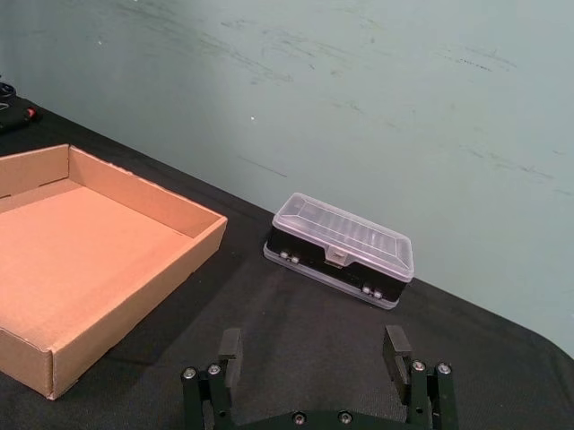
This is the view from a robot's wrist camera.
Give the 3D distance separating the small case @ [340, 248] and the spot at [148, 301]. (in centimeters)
about 18.9 centimeters

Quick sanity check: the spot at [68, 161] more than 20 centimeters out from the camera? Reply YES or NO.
YES

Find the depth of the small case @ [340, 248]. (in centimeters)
about 36.0 centimeters

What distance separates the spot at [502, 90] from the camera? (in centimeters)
about 56.5 centimeters

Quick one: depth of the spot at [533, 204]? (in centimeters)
about 60.6 centimeters

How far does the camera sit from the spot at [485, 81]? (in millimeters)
about 569 millimeters

